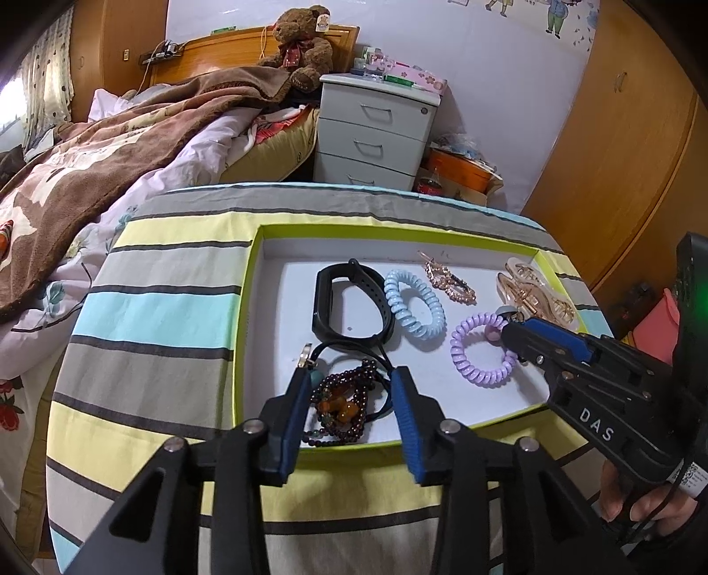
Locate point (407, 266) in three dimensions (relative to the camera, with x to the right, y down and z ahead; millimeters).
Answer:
(49, -32, 225)

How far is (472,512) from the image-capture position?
0.044 metres

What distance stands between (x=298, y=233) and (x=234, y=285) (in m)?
0.061

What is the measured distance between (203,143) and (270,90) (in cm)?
50.7

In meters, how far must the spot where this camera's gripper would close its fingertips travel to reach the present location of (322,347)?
0.029

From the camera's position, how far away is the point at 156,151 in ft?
1.496

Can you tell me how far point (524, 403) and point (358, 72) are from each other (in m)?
1.185

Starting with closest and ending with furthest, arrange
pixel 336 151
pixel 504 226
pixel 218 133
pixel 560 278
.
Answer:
pixel 560 278 < pixel 504 226 < pixel 218 133 < pixel 336 151

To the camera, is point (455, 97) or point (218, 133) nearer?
point (218, 133)

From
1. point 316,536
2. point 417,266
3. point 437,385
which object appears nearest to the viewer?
point 316,536

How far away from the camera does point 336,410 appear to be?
134mm

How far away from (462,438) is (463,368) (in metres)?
0.107

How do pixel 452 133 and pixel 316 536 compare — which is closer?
pixel 316 536

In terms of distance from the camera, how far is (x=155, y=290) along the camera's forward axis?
173 millimetres

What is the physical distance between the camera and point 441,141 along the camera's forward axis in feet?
3.457

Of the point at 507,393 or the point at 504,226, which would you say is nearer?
the point at 507,393

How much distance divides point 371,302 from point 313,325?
5.2 centimetres

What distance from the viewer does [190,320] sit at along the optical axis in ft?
0.541

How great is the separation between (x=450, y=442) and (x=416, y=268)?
0.174 metres

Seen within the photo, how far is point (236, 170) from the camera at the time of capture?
598 millimetres

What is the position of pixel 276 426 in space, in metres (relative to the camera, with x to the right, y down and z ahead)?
(-0.023, 0.039, 0.079)

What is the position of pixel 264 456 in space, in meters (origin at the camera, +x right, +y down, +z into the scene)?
(-0.025, 0.045, 0.068)

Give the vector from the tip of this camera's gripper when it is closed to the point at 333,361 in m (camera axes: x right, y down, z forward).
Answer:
(-0.010, 0.000, 0.032)

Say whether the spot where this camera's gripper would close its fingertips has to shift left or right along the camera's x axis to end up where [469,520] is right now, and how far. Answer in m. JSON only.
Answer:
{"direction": "right", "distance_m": 0.027}

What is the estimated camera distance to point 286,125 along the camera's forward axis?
2.410 ft

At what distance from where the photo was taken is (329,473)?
123mm

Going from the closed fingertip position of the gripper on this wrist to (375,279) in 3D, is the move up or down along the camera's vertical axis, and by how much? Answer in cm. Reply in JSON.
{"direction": "up", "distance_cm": 5.2}
